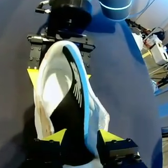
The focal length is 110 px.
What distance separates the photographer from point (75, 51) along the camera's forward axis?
13.5 centimetres

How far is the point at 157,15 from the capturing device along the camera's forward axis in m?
1.738

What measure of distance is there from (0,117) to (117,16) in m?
0.405

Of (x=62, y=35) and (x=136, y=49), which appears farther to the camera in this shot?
(x=136, y=49)

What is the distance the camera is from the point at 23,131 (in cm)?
18.0

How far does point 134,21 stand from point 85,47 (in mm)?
2530

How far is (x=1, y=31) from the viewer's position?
0.781 ft

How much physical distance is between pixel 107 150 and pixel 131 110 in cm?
23.7

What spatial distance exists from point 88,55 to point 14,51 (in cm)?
18.4

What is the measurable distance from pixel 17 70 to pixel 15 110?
0.090 meters

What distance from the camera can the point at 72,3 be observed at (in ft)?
0.421

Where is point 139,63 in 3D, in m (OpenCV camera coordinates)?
(0.202, -0.076, 0.376)

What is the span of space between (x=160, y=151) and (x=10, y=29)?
0.613 meters

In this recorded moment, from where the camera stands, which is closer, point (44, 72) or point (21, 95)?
point (44, 72)

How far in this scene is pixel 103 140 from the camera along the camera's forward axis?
8.9 cm

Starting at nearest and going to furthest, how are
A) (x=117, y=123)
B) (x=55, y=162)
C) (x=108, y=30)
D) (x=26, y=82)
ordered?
(x=55, y=162) < (x=26, y=82) < (x=117, y=123) < (x=108, y=30)

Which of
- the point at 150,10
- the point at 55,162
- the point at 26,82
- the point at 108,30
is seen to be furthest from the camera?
the point at 150,10

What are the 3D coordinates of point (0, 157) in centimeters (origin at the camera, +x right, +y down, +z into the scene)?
(-16.5, 14.3, 13.9)

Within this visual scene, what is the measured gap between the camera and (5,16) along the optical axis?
0.261 m

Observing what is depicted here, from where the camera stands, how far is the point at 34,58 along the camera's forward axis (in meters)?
0.181

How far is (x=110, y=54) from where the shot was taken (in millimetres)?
337

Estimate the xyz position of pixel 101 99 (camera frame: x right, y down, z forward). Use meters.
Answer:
(0.042, 0.037, 0.265)

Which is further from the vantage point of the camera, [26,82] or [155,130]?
[155,130]
